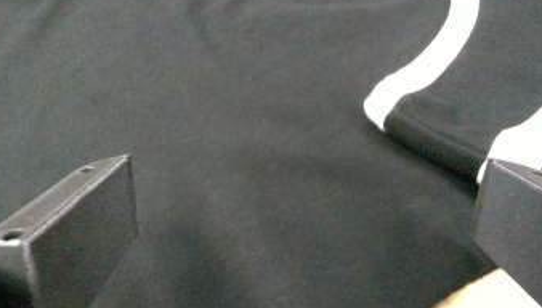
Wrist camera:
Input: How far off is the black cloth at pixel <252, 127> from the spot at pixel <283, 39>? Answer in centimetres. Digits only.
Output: 5.6
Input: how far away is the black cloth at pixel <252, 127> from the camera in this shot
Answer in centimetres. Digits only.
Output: 13.8
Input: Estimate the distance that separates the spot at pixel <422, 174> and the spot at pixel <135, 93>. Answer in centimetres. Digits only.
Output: 12.4
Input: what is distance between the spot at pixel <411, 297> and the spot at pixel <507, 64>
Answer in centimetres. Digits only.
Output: 11.1
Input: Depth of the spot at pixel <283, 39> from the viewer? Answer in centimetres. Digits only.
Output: 16.9
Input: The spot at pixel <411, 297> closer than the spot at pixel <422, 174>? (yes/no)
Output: Yes.
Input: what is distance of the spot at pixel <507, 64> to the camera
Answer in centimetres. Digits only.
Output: 14.8
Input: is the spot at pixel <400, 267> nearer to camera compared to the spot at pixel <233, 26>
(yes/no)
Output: Yes.
